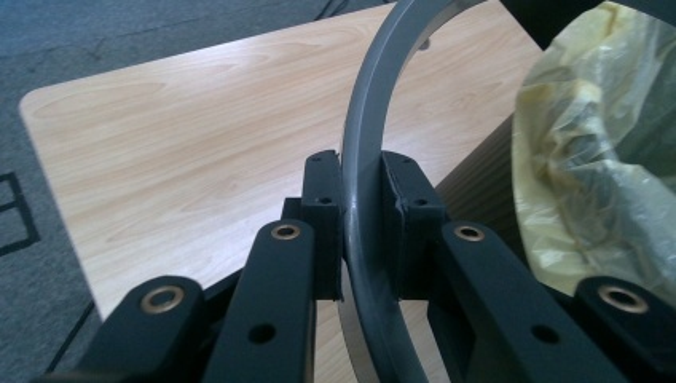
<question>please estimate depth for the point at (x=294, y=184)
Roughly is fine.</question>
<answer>It's about 17 in away.</answer>
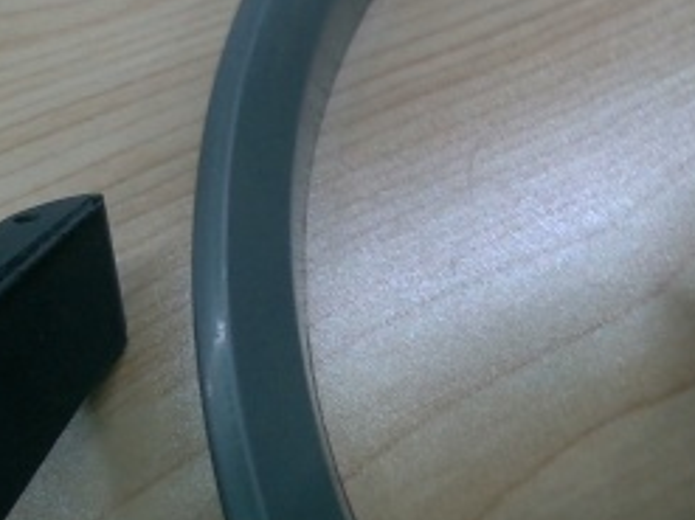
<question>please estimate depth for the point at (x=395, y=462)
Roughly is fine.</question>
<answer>It's about 3 in away.</answer>
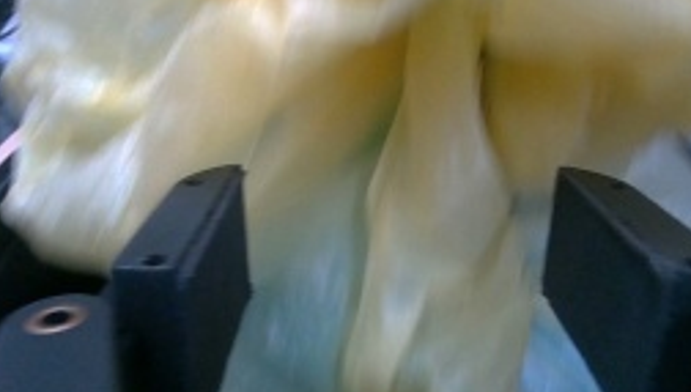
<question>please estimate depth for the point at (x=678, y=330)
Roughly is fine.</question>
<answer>It's about 3 in away.</answer>
